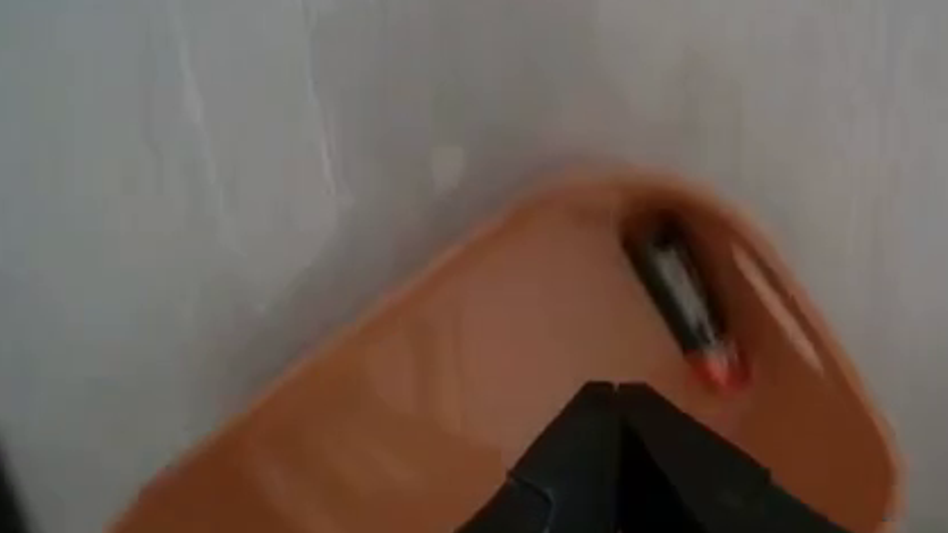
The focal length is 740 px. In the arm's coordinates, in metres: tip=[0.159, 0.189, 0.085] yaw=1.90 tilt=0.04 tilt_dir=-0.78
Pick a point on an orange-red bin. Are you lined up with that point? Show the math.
Orange-red bin: at (379, 413)
Where the gripper would land: (598, 229)
Offset right in the picture: about -0.059 m
Offset up in the picture: about -0.053 m
Picture right, in the arm's axes = (cos(yaw), sin(yaw)) = (cos(1.90), sin(1.90)) = (-0.323, 0.946)
Picture up, in the arm's axes = (-sin(yaw), cos(yaw)) = (-0.946, -0.323)
Move = offset right * picture right + offset up * picture up = -0.059 * (-0.323, 0.946) + (-0.053) * (-0.946, -0.323) = (0.069, -0.039) m
Goal = tip + move = (0.159, 0.189) + (0.069, -0.039) = (0.228, 0.150) m
Distance to move = sqrt(0.069^2 + (-0.039)^2) = 0.079 m
Lined up (within 0.02 m)? 0.079 >= 0.02, so no
